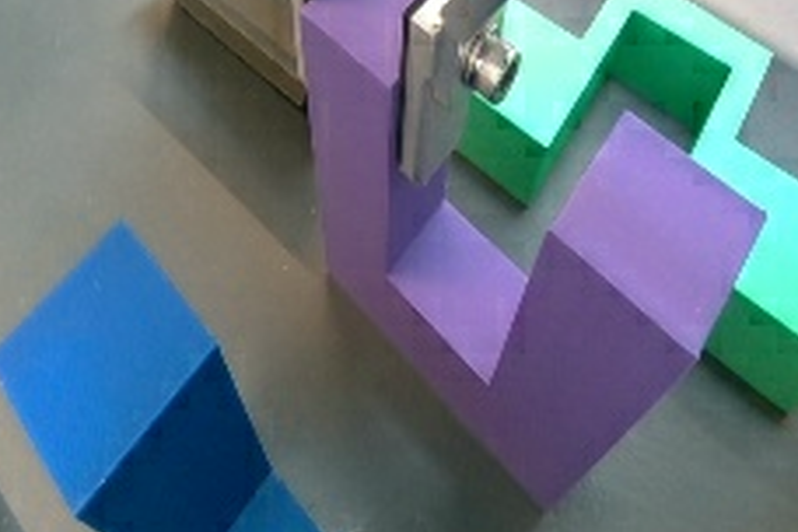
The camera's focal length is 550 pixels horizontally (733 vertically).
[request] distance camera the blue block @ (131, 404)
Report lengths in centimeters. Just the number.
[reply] 9.3
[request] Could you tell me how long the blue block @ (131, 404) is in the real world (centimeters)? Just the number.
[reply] 6.4
